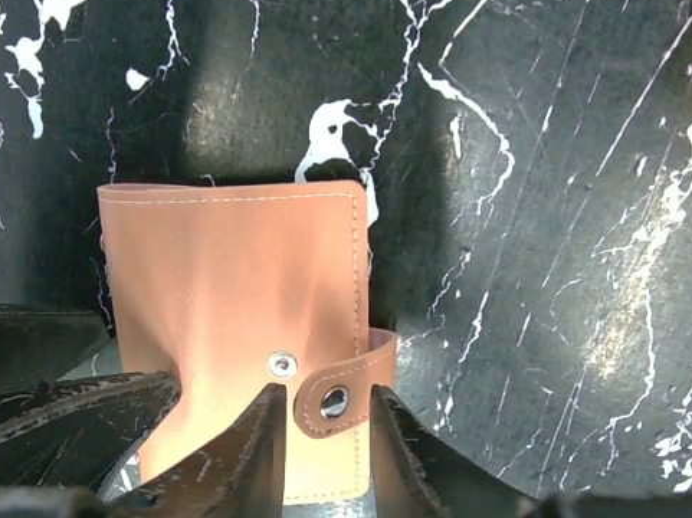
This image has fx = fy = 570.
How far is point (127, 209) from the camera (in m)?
0.15
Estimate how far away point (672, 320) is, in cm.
17.2
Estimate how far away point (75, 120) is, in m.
0.16
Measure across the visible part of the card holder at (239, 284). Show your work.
Real span ≈ 7.4 cm
Edges: (121, 354), (367, 325)
Apparent span = √((367 - 121)² + (354 - 325)²) = 248 px
